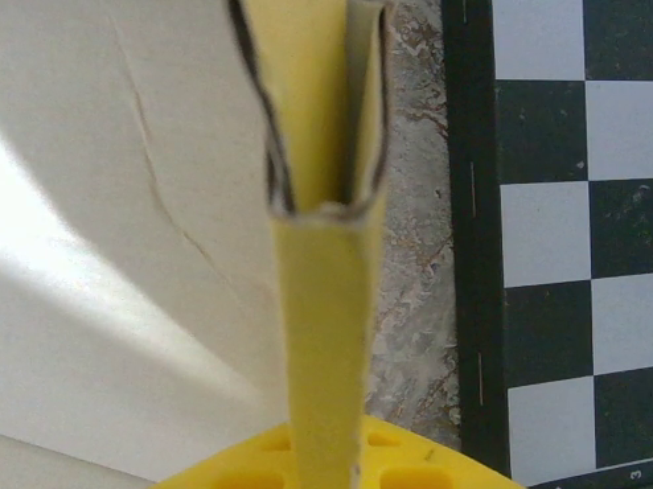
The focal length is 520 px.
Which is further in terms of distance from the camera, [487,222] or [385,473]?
[487,222]

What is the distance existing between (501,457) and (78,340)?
172 mm

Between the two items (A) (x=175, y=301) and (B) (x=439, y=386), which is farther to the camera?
(B) (x=439, y=386)

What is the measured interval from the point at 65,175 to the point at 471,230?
164 millimetres

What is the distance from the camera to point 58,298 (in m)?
0.195

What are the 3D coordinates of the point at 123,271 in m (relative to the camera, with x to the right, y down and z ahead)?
(-0.079, 0.011, 0.201)

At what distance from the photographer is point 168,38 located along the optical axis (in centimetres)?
20.3

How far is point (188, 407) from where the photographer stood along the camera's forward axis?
0.670ft

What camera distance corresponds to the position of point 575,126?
20.4 centimetres

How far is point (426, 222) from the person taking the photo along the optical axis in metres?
0.234

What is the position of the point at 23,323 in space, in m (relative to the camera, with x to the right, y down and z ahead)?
(-0.114, 0.030, 0.192)

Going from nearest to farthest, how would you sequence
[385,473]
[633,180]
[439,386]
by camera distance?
[385,473] < [633,180] < [439,386]

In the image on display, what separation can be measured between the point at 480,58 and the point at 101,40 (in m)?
0.147

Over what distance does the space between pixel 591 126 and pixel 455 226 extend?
0.068 metres

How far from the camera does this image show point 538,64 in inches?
7.84

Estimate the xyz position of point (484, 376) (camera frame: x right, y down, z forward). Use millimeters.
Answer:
(66, 55, 216)

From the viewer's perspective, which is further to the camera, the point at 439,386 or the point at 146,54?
the point at 439,386

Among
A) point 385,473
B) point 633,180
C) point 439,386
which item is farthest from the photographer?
point 439,386

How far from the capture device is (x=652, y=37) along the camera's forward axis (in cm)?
21.1

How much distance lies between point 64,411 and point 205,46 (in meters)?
0.152

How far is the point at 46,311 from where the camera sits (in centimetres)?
19.4

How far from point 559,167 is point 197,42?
152 mm

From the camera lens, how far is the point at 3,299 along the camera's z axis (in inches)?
7.53
